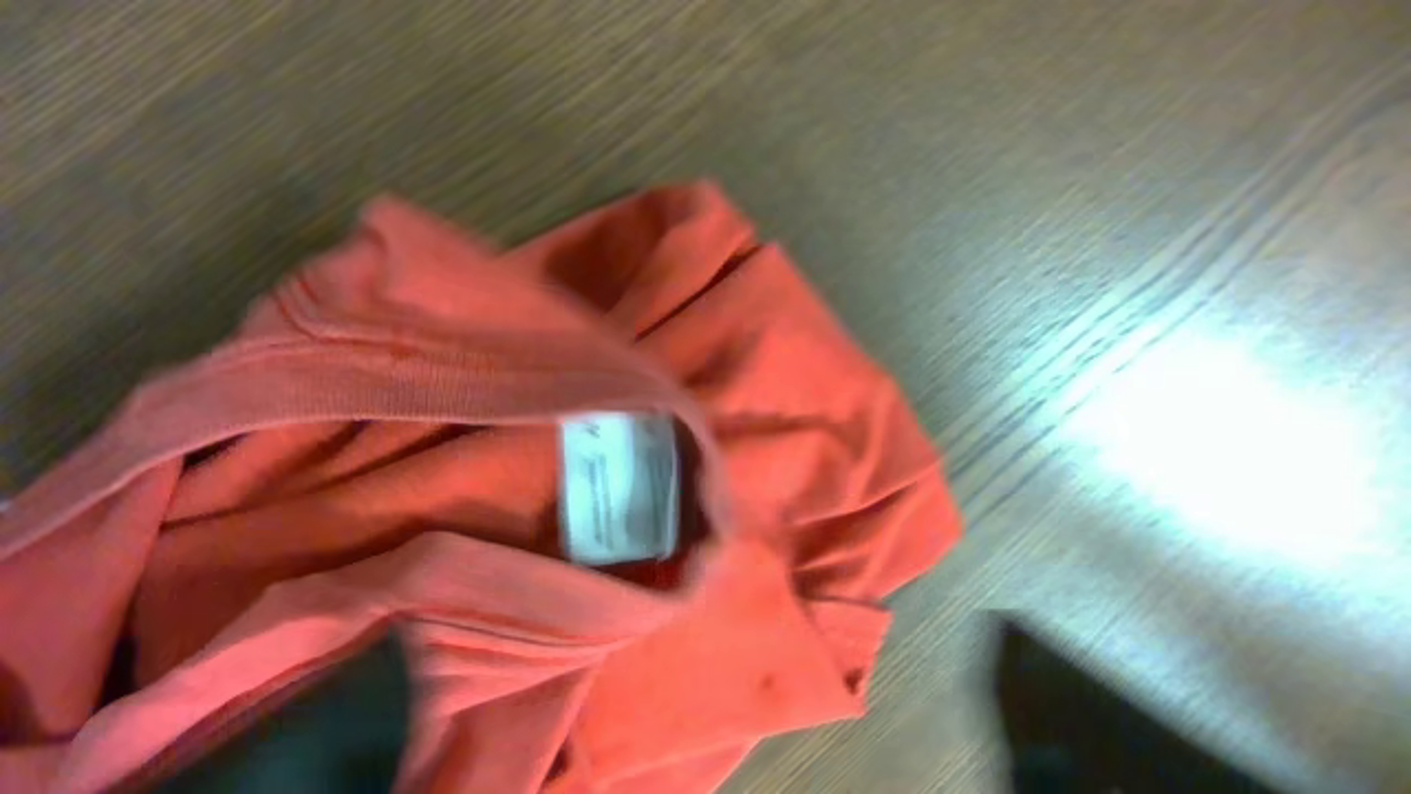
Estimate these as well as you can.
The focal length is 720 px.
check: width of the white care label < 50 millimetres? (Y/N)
Y.

